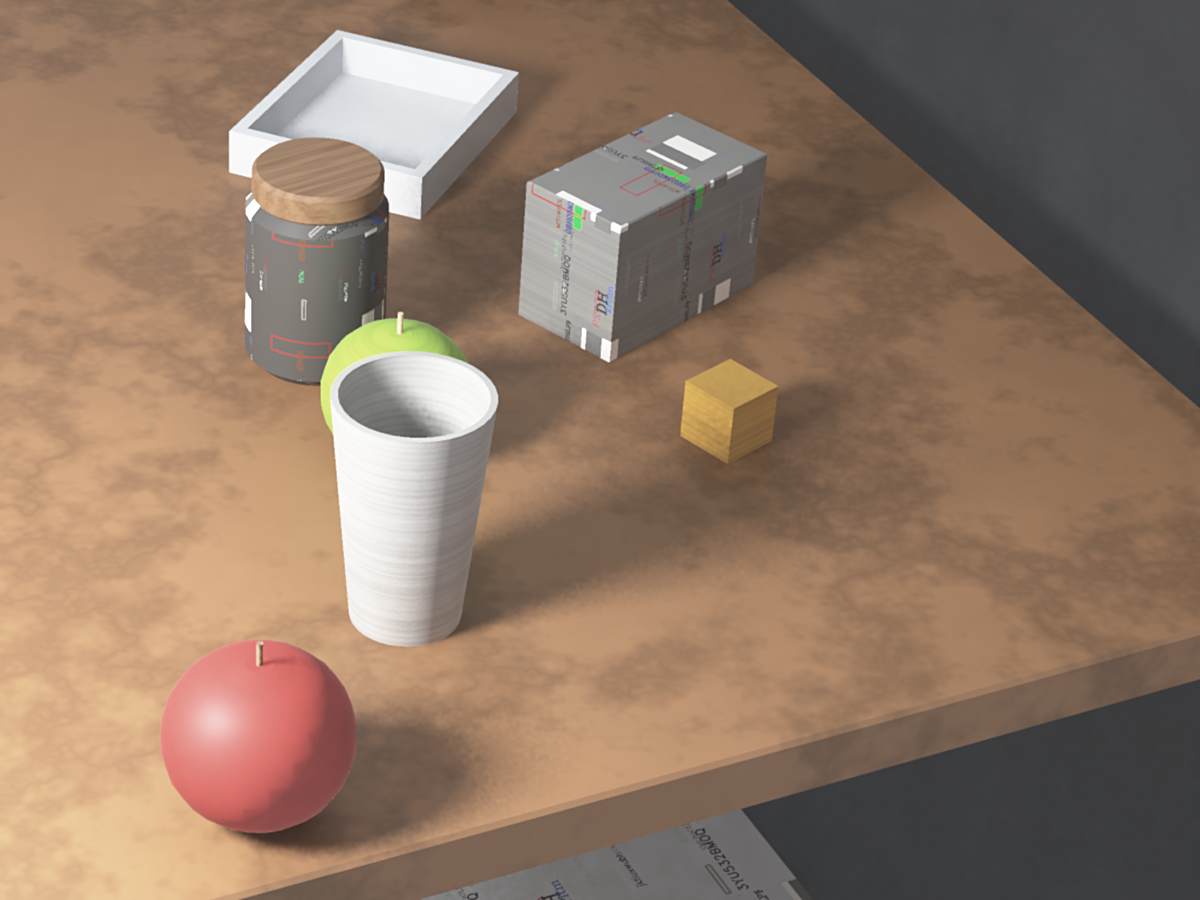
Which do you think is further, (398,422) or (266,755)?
(398,422)

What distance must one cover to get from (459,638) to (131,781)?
6.40 inches

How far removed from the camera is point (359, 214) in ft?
4.605

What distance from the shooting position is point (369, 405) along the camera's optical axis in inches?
50.17

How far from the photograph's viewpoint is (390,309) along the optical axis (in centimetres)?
151.2

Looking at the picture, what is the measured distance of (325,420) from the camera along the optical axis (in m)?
1.426

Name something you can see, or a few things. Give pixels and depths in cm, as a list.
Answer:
- jar (313, 253): 140.3 cm
- box (640, 235): 145.8 cm

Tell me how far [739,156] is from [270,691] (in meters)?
0.472

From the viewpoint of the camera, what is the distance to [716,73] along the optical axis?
1.753 m

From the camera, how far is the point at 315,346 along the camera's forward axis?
143.0 centimetres

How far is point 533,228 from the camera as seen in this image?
4.867 feet

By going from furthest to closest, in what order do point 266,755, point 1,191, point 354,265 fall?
1. point 1,191
2. point 354,265
3. point 266,755

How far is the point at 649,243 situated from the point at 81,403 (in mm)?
279

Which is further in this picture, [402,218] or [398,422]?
[402,218]

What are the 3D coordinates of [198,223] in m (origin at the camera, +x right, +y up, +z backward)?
(-0.206, 0.116, -1.569)

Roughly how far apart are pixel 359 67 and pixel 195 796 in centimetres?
65.4

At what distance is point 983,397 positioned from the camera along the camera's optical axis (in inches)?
58.36

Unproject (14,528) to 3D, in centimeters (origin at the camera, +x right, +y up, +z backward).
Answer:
(-25.6, -3.4, -133.7)
